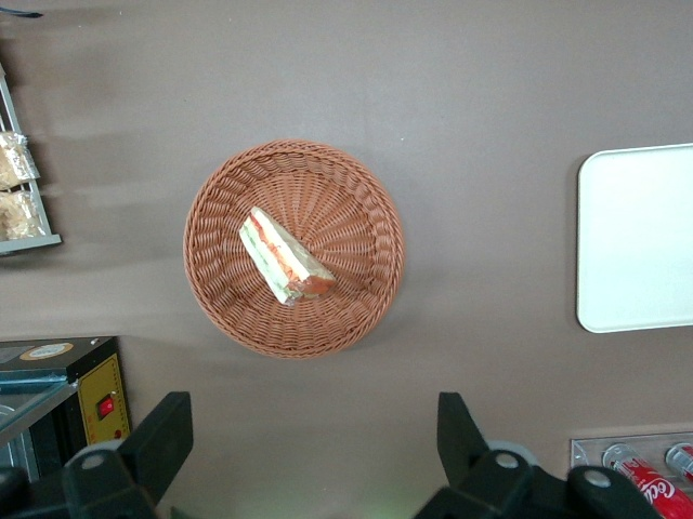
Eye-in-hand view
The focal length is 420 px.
Prompt: Report the depth value at the tray seen at (x=639, y=238). [inches]
Response: approx. 23.8 in

Prompt: Camera-to-sandwich seen at (x=284, y=257) range? [inches]
Response: approx. 20.1 in

Prompt: What is the depth value of point (x=299, y=293)? [inches]
Response: approx. 19.6 in

Prompt: At what distance from the camera does point (x=676, y=137) appear? [inches]
Response: approx. 22.8 in

Prompt: What depth would a depth sensor at the camera report for point (x=318, y=495)? [inches]
Response: approx. 26.9 in

